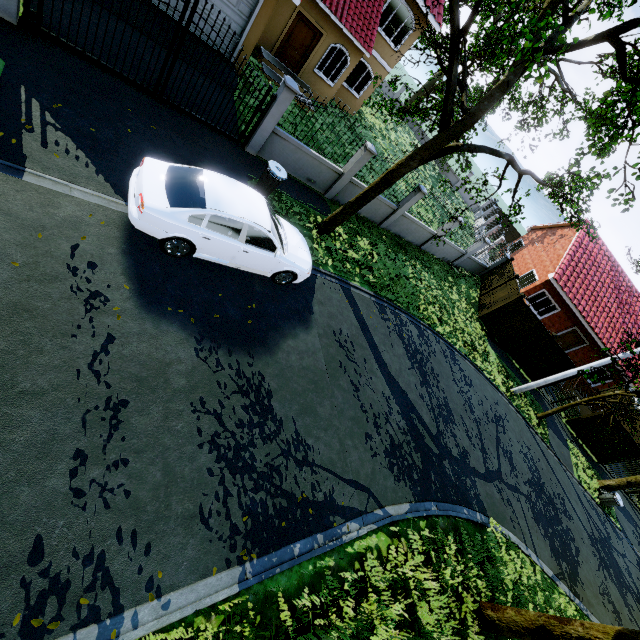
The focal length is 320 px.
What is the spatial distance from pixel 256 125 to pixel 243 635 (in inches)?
473

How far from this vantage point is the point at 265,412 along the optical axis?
6.50 meters

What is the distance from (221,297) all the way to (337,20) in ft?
50.3

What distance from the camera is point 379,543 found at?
6836 millimetres

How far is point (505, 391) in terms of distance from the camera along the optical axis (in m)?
16.0

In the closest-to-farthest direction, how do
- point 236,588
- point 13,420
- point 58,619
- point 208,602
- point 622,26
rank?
point 58,619 → point 13,420 → point 208,602 → point 236,588 → point 622,26

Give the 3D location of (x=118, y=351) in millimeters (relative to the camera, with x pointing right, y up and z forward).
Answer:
(-3291, -514, 5227)

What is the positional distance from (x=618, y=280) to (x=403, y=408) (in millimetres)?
24084

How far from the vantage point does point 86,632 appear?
3633 millimetres

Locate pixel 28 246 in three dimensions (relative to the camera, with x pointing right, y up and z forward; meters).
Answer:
(-4.65, 1.17, 5.11)

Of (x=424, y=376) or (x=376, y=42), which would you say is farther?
(x=376, y=42)

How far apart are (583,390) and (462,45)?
31.5 meters

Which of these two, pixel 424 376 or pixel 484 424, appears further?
pixel 484 424

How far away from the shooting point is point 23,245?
507cm

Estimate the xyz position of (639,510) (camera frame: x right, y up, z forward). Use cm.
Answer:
(2154, -1285, 2158)

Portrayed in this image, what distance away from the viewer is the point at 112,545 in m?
4.09

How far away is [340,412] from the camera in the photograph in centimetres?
789

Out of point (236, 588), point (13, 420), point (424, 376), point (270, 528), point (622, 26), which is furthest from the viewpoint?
point (424, 376)

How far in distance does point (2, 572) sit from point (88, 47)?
10799mm

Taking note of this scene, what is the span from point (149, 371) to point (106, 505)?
1965mm

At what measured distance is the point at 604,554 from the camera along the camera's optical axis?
14547 millimetres

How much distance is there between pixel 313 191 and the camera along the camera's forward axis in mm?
12633

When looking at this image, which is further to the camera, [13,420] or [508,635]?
[508,635]
